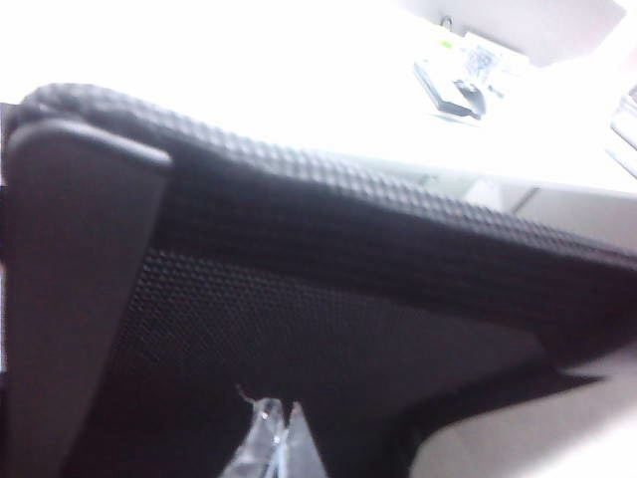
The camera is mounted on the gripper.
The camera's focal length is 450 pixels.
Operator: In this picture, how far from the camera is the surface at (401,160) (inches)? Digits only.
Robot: 28
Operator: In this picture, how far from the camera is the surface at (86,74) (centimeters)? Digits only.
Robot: 47
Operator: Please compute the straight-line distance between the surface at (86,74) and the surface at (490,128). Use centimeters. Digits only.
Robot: 84
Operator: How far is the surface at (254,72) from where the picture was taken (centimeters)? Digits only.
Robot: 66
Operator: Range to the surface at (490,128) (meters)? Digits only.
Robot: 1.03
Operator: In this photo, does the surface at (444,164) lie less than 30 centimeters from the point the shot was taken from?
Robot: No
